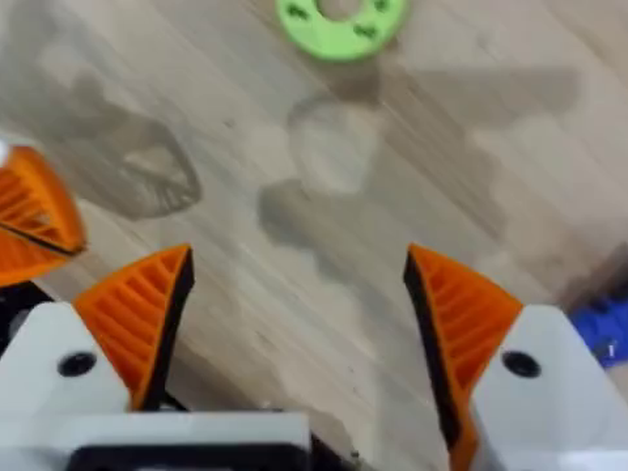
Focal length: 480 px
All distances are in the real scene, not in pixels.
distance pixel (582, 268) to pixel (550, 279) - 2.5 centimetres
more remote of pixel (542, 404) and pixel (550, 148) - pixel (550, 148)
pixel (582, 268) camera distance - 39.2 centimetres
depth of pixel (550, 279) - 39.7 centimetres
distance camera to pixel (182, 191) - 39.5 centimetres
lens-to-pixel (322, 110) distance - 36.4 centimetres
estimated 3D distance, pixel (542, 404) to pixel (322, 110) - 29.0 centimetres
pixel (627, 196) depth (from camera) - 37.1 centimetres
